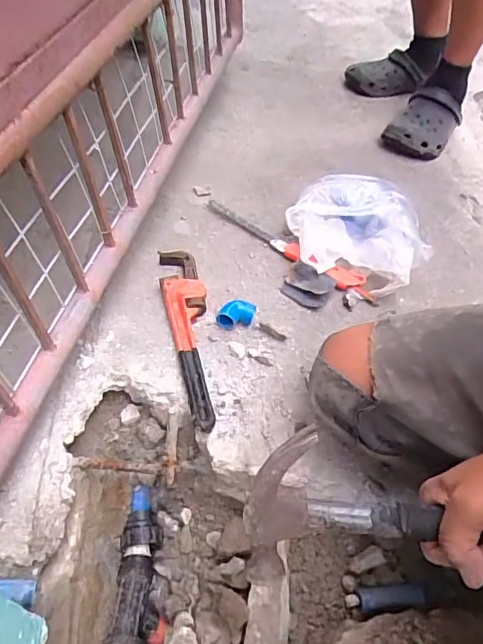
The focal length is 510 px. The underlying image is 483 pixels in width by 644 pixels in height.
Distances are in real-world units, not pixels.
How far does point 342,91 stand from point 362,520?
95.9 centimetres

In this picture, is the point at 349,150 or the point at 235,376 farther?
the point at 349,150

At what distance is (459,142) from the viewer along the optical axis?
1.020 metres

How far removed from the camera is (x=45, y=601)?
460mm

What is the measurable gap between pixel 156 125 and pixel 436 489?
55.9 cm

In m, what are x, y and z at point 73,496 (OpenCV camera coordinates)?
(-0.169, 0.176, 0.510)

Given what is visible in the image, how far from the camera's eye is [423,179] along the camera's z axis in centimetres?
90.9

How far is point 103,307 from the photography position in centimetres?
63.3

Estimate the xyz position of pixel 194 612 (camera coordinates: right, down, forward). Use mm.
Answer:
(-50, 307, 533)

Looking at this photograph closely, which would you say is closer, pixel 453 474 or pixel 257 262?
pixel 453 474

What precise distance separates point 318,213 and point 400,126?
1.052ft

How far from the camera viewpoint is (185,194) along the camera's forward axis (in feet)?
2.610

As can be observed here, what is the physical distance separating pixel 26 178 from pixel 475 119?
0.991 meters

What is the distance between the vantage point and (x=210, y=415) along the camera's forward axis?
56.1 cm

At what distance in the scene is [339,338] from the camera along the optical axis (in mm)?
543

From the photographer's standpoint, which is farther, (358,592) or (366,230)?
(366,230)

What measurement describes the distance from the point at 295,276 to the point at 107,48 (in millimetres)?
356

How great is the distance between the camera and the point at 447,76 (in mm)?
984

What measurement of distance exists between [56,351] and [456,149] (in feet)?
2.872

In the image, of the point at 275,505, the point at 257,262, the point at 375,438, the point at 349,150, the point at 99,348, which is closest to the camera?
the point at 275,505

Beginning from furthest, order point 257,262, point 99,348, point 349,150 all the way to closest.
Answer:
point 349,150
point 257,262
point 99,348

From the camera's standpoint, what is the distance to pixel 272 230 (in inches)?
30.92

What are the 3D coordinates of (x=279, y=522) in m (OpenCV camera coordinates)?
(0.029, 0.151, 0.379)
